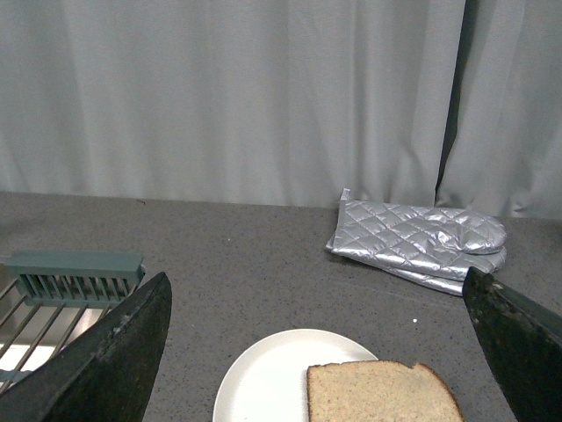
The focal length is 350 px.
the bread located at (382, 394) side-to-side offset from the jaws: Right 8.7 cm.
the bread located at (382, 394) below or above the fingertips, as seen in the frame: Below.
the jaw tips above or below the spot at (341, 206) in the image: Below.
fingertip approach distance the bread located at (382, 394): 12.5 cm.
